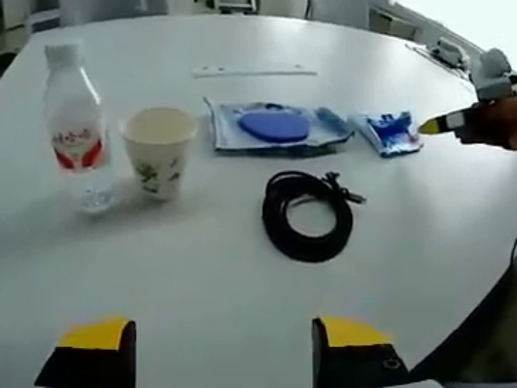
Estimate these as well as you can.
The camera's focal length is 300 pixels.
(1) To centre the paper cup in the next shot, should the wrist yaw right or left?
Solution: left
(2) Starting at the bottle @ (x=75, y=118) and applying the offset to the paper cup twice, on which side of the paper cup do you land, left or right?
Solution: right
